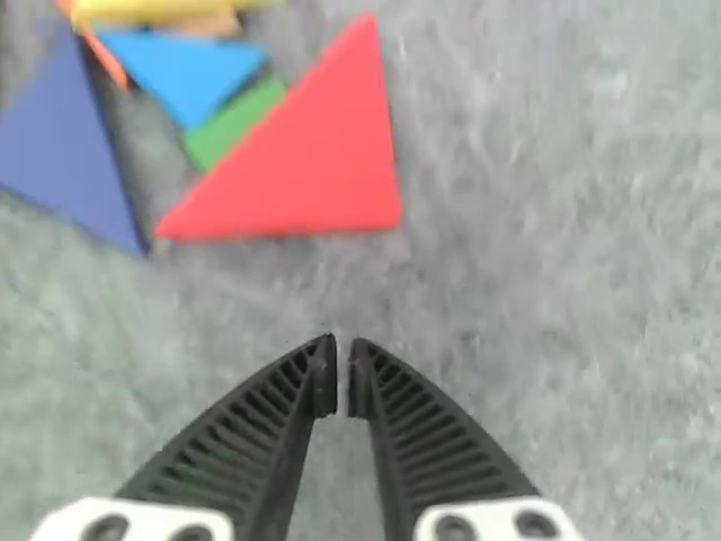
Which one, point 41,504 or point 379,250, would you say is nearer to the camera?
point 41,504

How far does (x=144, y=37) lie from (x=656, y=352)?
7.84 inches

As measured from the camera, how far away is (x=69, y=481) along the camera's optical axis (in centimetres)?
13.0

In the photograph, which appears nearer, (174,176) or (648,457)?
(174,176)

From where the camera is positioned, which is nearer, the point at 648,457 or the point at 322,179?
the point at 322,179

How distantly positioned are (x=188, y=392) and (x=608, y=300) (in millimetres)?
146

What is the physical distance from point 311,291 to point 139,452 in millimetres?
63

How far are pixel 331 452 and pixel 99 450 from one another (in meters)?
0.062

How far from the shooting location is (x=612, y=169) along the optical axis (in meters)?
0.195

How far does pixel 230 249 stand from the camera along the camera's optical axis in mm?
151

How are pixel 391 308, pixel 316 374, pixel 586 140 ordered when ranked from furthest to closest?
pixel 586 140 > pixel 391 308 > pixel 316 374

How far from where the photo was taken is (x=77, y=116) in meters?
0.137

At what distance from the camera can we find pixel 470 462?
0.088 metres

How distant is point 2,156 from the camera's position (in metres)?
0.130

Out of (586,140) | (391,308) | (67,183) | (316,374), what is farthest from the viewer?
(586,140)

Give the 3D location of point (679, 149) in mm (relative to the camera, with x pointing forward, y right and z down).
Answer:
(207, 125, -49)

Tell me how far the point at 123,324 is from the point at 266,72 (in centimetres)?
8.8

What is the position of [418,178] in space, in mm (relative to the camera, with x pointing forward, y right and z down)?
(171, 16, -31)

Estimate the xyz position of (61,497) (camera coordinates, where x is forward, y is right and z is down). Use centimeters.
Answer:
(12.9, -7.9, 5.7)

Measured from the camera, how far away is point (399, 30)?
0.178 meters

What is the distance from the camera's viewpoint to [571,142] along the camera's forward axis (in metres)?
0.192

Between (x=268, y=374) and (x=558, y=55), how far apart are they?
0.166m

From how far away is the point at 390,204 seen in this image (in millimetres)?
152
